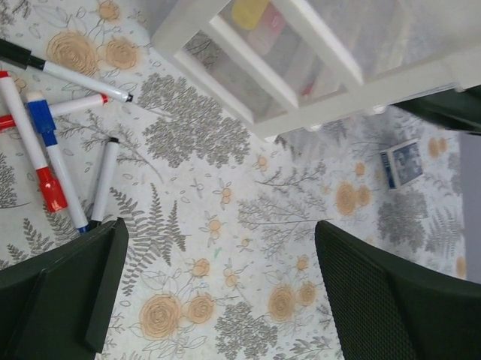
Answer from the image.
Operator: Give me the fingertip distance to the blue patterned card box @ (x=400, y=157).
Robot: about 44.9 centimeters
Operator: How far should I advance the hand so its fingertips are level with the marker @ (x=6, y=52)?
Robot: about 14.0 centimeters
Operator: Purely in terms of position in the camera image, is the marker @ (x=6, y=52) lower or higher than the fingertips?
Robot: higher
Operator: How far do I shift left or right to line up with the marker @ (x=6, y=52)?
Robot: left by 15.6 centimeters
